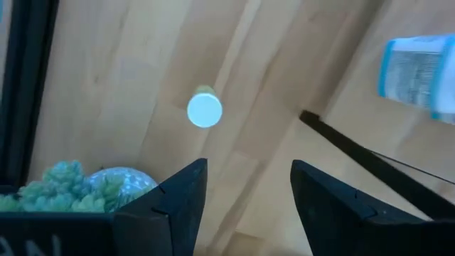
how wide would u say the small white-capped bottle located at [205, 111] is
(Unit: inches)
1.1 in
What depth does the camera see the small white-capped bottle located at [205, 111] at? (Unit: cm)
17.7 cm
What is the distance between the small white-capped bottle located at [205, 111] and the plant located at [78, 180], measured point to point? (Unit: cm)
10.8 cm
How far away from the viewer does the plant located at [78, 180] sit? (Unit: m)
0.170 m
